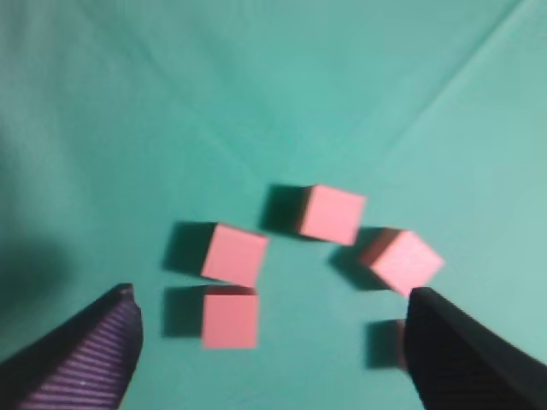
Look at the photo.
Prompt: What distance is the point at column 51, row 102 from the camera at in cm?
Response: 26.4 centimetres or so.

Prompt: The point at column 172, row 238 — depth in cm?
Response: Looks like 26.1 centimetres.

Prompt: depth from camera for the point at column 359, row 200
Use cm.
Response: Looks like 24.3 centimetres.

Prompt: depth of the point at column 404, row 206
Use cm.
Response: That's 28.7 centimetres.

